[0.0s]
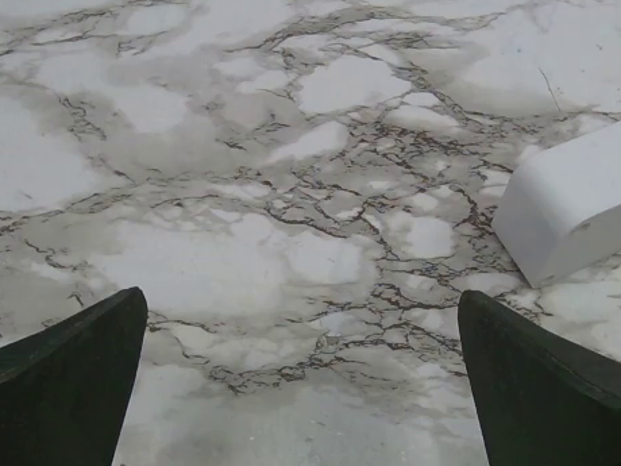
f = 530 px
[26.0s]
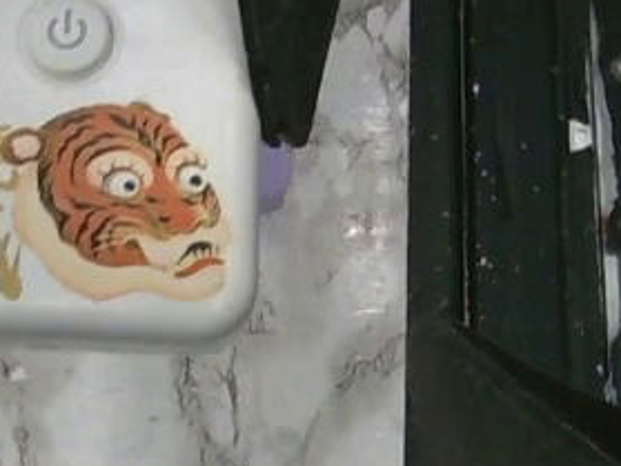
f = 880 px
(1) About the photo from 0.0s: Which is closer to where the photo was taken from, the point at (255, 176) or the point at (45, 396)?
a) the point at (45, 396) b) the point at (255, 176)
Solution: a)
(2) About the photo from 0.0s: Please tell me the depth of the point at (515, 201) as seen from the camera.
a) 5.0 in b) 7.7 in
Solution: b)
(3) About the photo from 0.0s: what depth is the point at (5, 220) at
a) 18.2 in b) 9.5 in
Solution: b)
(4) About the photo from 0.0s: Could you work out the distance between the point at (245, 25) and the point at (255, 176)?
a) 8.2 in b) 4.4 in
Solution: b)
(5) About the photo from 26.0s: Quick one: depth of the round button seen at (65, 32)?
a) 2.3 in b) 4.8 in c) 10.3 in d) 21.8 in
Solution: b)
